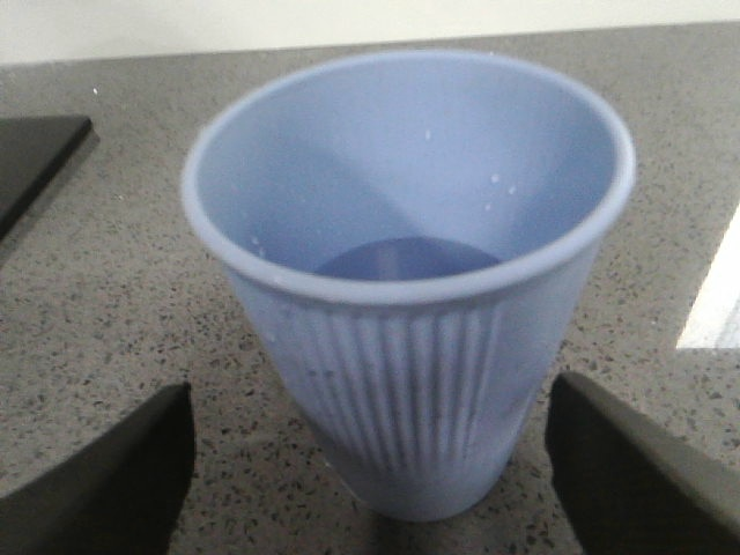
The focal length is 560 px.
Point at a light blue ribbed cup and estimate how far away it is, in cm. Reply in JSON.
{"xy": [494, 155], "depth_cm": 13.7}
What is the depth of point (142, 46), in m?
0.42
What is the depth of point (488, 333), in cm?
8.7
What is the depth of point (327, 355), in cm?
9.3
